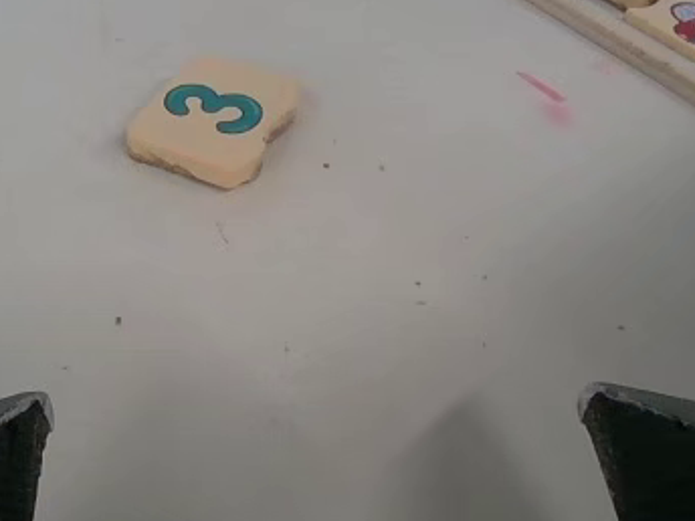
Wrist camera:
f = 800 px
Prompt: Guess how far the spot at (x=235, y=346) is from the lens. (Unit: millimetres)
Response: I'd say 127 millimeters.

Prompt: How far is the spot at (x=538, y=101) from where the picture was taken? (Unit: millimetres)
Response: About 197 millimeters.

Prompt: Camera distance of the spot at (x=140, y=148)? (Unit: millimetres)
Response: That's 155 millimeters.

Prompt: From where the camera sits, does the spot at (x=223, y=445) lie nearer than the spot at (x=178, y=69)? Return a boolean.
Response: true

